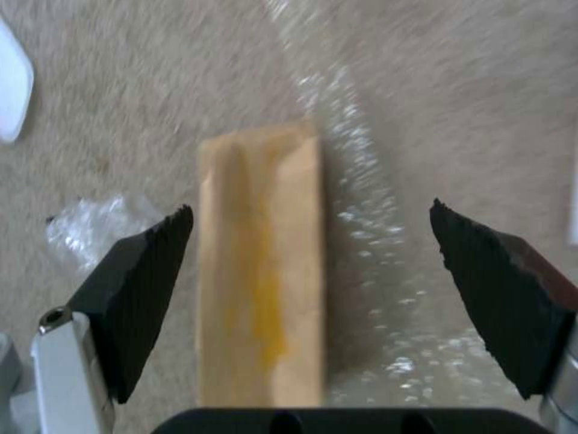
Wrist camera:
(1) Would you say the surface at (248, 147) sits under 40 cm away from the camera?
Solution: yes
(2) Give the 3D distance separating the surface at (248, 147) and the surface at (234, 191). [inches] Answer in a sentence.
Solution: Between the surface at (248, 147) and the surface at (234, 191), the distance is 0.9 in.
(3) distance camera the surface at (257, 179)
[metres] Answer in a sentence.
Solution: Along the camera's viewing axis, the surface at (257, 179) is 0.190 m out.
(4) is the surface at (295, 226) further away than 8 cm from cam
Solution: yes
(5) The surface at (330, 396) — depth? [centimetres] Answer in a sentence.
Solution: The camera is separated from the surface at (330, 396) by 21.2 cm.
